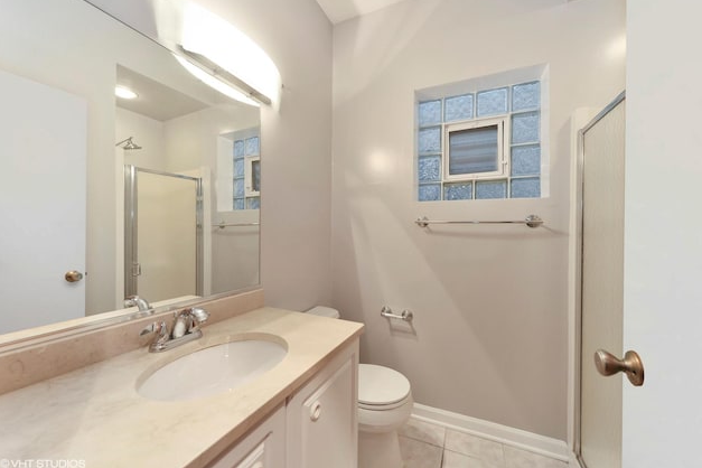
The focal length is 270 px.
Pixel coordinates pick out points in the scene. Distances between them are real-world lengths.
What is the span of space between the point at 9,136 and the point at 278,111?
3.42 feet

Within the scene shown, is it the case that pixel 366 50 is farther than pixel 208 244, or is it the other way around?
pixel 366 50

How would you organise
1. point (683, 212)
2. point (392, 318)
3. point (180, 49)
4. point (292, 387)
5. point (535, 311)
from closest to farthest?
point (683, 212)
point (292, 387)
point (180, 49)
point (535, 311)
point (392, 318)

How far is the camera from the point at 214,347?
38.0 inches

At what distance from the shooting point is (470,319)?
161cm

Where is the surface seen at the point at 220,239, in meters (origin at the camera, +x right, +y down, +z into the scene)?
(-0.60, 0.02, 1.25)

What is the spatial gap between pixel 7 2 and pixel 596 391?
2.35m

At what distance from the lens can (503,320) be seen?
5.05ft

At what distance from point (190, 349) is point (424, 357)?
1.36 metres

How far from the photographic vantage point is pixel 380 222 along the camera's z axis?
1.83m

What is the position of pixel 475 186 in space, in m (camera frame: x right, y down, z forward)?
(0.80, -0.31, 1.73)

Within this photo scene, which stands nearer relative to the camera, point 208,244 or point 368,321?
point 208,244

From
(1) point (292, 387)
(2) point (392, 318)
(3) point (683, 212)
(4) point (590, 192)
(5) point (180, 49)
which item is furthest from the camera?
(2) point (392, 318)

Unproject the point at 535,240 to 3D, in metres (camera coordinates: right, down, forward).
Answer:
(1.01, 0.03, 1.46)

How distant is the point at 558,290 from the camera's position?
56.3 inches

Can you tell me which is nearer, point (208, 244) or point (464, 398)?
point (208, 244)

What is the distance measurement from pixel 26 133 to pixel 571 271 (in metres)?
2.12

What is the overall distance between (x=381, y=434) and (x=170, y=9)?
6.57 feet

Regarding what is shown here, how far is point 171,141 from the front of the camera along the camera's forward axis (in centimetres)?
101

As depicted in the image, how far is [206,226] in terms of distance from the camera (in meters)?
1.20

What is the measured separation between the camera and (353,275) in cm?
193

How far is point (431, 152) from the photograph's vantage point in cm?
182

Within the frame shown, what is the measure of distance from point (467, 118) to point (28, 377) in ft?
7.17
